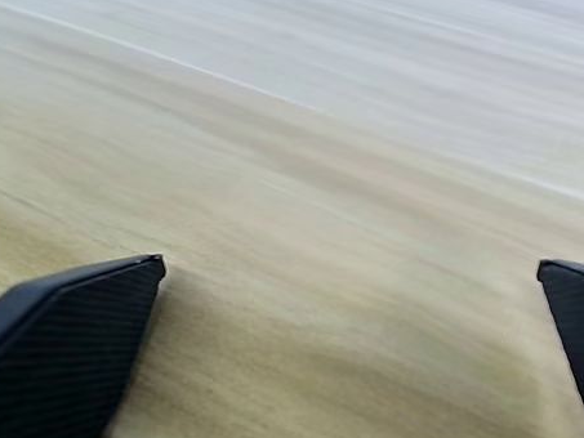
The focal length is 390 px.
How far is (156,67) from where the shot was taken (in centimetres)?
18.3

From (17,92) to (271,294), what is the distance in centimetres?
13.8

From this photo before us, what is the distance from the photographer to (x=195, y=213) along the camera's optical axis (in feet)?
0.42

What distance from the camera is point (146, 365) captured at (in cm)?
9.5

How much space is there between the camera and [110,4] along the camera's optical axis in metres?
0.23

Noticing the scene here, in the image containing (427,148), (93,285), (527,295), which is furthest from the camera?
(427,148)

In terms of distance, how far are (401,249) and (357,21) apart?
6.43 inches

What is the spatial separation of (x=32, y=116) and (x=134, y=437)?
0.13 metres

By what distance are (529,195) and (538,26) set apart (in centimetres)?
16.2

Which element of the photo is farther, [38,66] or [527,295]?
[38,66]

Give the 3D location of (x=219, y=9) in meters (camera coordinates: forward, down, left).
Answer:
(0.225, -0.116, 0.039)

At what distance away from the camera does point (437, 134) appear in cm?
15.4

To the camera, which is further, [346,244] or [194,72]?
[194,72]

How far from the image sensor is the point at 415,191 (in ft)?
0.44

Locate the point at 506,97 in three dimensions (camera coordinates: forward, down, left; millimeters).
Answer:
(174, -58, -101)

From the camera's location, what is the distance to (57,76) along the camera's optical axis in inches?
6.95

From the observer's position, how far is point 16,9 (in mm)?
218

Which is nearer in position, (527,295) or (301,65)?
(527,295)

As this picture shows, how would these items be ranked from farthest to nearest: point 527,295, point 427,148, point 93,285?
1. point 427,148
2. point 527,295
3. point 93,285

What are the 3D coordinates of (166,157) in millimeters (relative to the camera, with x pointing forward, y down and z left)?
(144, -21, 43)

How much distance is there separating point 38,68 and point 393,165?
0.512ft

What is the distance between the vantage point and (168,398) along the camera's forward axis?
9.0 centimetres

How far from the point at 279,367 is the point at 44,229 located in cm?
8.0
